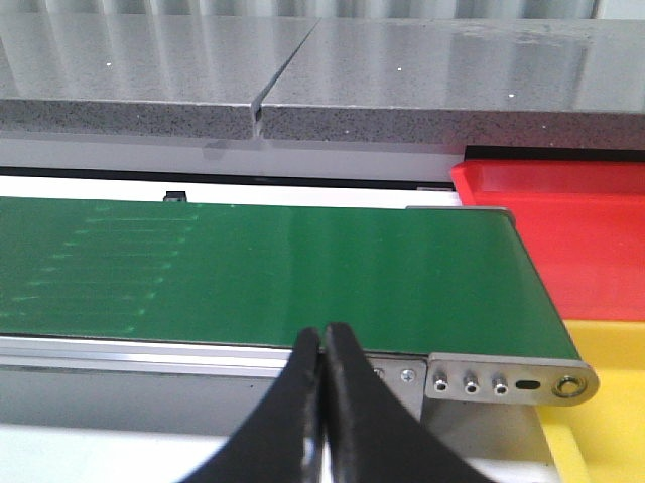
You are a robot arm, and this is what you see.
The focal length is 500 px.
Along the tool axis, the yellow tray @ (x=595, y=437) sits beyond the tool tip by 13 cm.
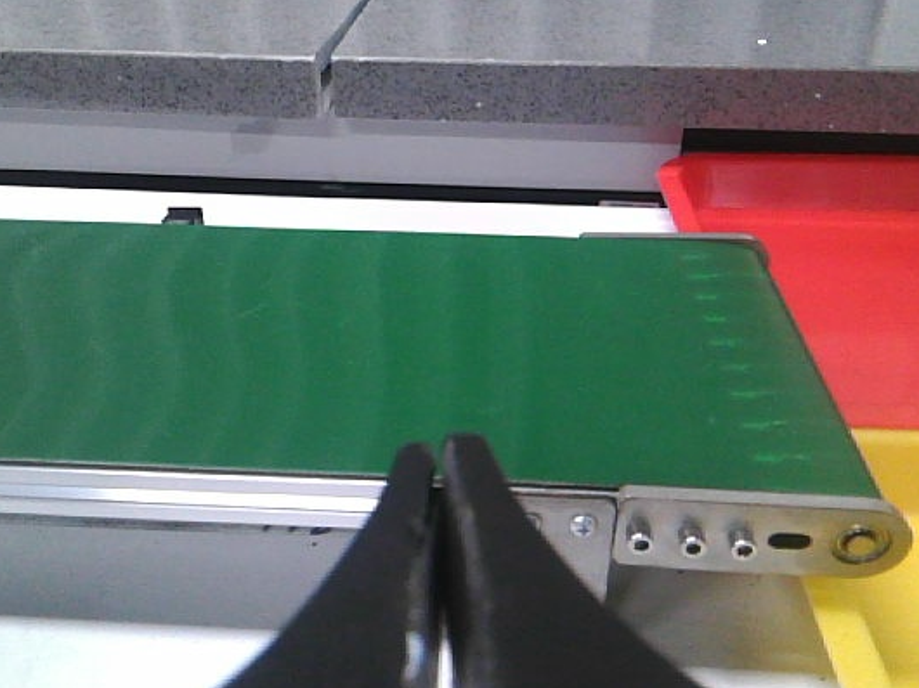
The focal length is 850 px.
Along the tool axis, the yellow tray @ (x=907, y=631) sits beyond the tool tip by 13 cm.
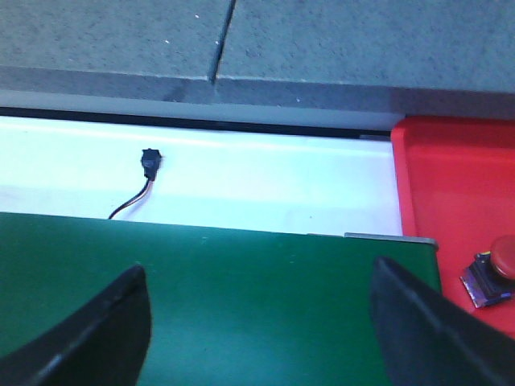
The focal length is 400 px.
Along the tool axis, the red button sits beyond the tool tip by 19 cm.
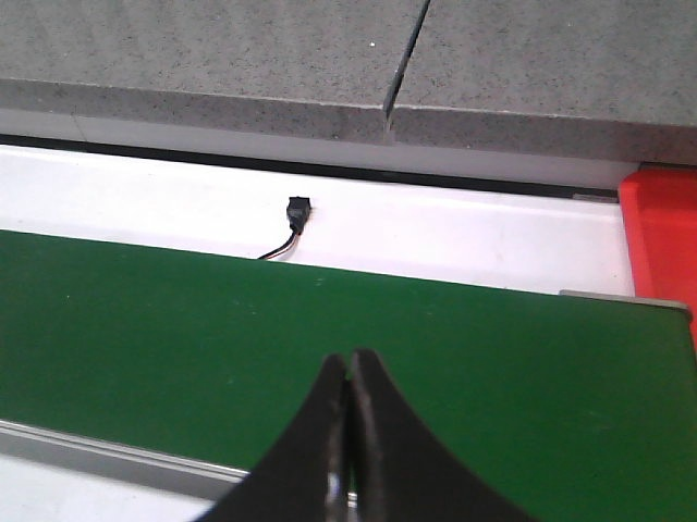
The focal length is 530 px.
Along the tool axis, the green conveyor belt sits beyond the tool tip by 20 cm.
